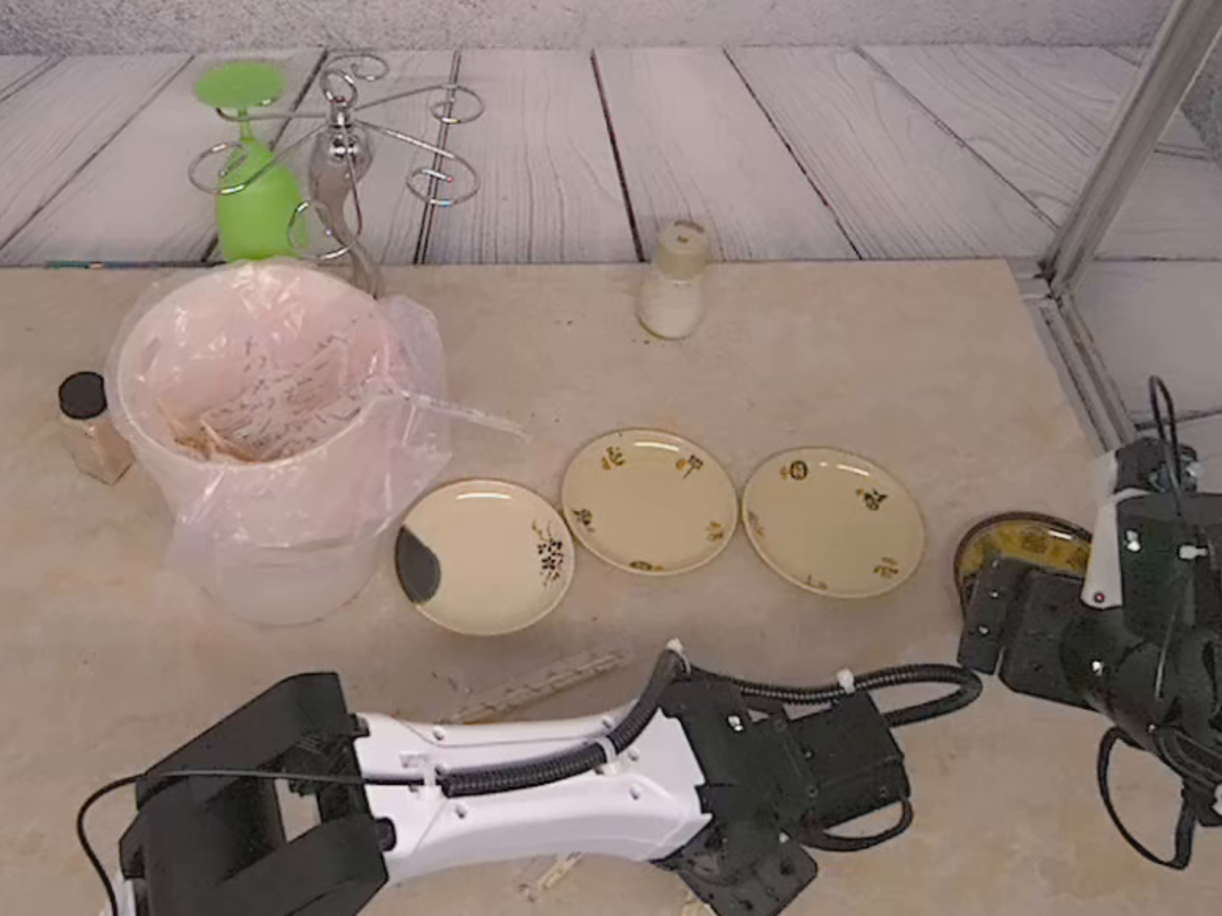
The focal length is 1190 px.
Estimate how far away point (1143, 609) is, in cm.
53.4
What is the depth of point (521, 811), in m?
0.505
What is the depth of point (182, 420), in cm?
91.7
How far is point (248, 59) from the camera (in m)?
1.096
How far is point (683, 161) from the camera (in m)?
1.177
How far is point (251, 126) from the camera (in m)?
1.007
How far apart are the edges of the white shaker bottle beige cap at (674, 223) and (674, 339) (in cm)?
12.7
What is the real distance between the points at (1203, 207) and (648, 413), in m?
0.512
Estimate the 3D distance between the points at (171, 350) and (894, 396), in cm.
68.3
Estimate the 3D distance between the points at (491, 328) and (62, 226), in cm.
45.8
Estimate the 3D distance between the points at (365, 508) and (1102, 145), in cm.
82.1
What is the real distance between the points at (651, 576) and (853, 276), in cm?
44.2
